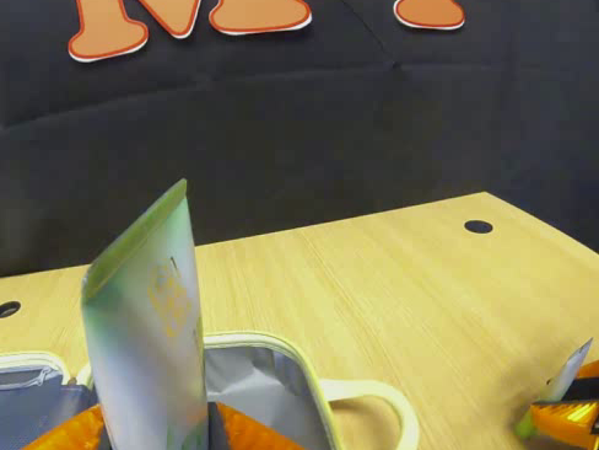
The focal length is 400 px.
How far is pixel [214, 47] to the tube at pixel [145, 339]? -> 59.1 cm
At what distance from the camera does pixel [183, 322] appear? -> 9.7 cm
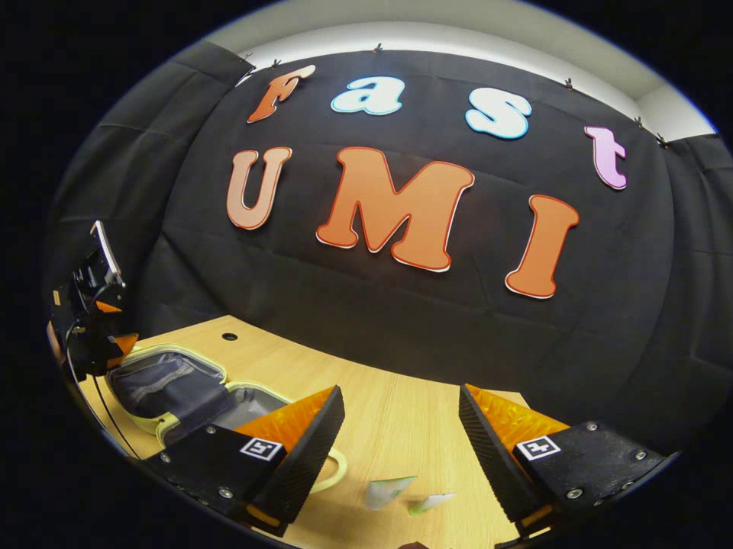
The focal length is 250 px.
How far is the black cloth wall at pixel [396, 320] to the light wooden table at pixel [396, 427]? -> 31.6 cm
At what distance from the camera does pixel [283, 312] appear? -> 74.0 cm
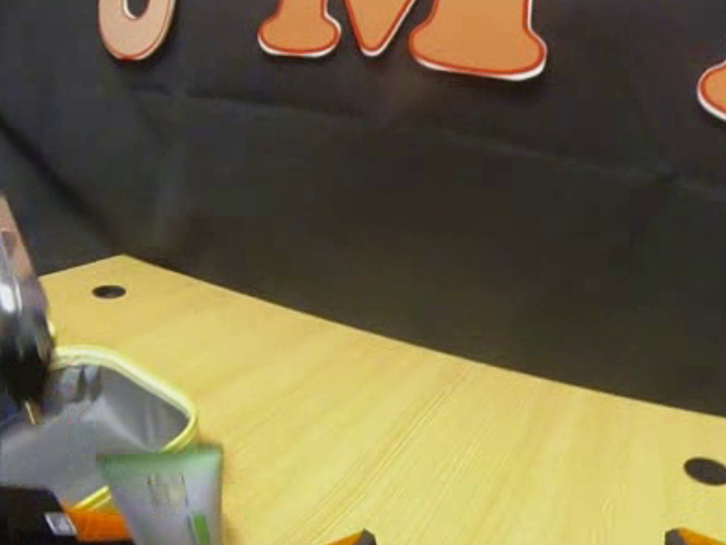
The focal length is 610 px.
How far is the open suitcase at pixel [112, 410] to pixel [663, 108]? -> 62.8 cm
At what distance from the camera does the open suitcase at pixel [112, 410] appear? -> 53.5 cm
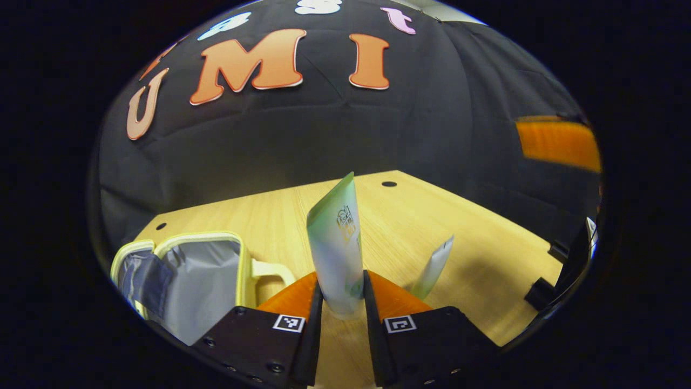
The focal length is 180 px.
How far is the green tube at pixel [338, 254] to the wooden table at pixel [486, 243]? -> 35.8 cm
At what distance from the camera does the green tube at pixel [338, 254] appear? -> 9.3 cm
